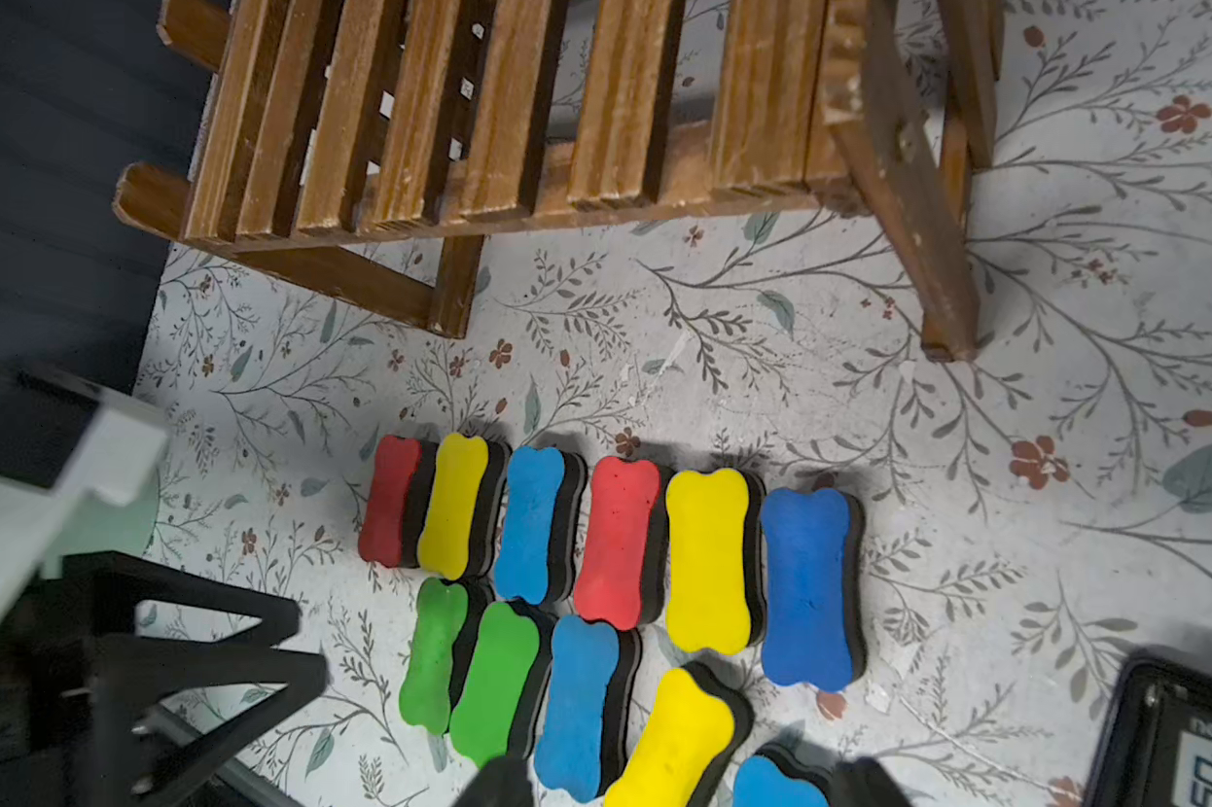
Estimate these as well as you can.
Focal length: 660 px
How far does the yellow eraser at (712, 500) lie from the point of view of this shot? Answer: 0.281m
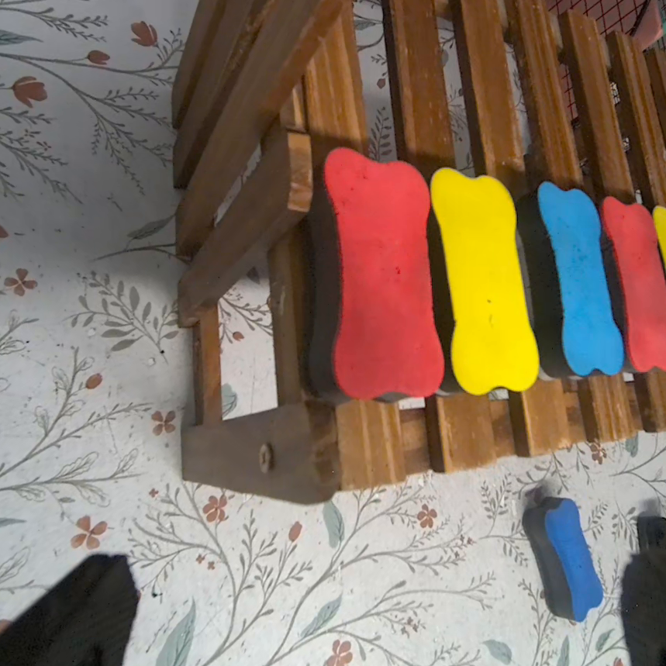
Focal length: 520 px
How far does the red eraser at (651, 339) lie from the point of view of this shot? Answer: 0.208m
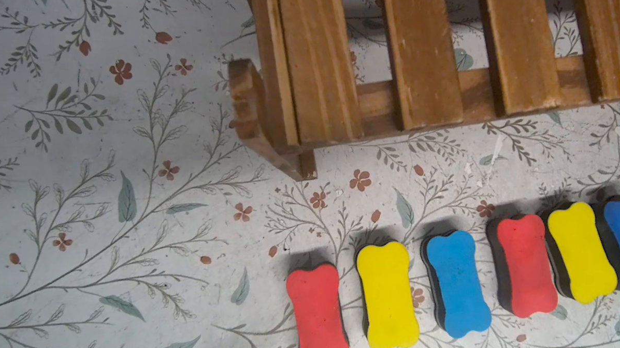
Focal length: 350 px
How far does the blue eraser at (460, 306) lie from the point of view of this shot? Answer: 0.253m
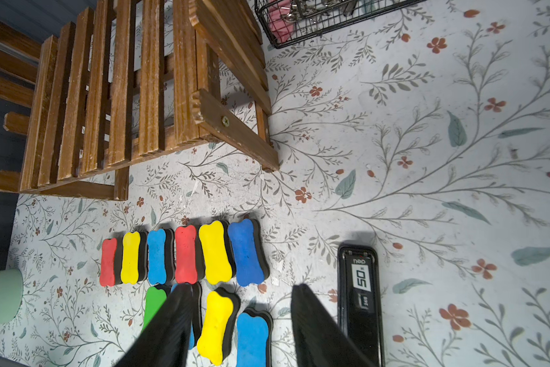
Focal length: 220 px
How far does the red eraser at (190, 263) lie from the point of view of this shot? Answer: 0.303m
